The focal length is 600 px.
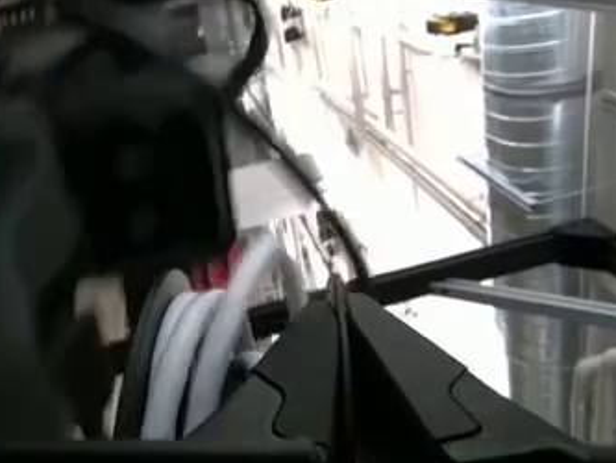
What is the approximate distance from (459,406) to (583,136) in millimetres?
2914

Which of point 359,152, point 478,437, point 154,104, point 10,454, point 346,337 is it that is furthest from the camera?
point 359,152

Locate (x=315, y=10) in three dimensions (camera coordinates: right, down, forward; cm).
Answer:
(5.5, -184.8, 495.8)

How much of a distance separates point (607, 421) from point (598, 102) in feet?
4.365

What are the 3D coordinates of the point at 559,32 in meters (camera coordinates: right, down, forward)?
(1.023, -0.813, 2.468)

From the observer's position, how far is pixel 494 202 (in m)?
2.993

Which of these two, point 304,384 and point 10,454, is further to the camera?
point 304,384

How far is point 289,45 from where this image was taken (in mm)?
5097

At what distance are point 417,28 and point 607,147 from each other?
161.0 centimetres

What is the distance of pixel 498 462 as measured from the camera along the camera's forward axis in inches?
1.74

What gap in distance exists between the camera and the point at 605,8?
4.829ft

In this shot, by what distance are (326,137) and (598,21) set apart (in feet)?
9.743

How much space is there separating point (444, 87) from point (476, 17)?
1.848ft

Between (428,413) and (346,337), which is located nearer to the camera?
(428,413)

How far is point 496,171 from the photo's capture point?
113.73 inches

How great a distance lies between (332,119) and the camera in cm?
521.1

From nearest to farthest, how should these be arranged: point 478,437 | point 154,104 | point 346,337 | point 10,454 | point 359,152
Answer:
point 10,454
point 478,437
point 346,337
point 154,104
point 359,152

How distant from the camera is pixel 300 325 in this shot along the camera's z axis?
0.090 metres

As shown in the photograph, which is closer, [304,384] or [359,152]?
[304,384]

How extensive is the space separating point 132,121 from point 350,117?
5157 mm

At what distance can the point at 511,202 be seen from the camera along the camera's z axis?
288.1 centimetres

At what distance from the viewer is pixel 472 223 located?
377.0 cm

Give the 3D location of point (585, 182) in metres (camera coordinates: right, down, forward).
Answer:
(1.253, -0.224, 2.770)
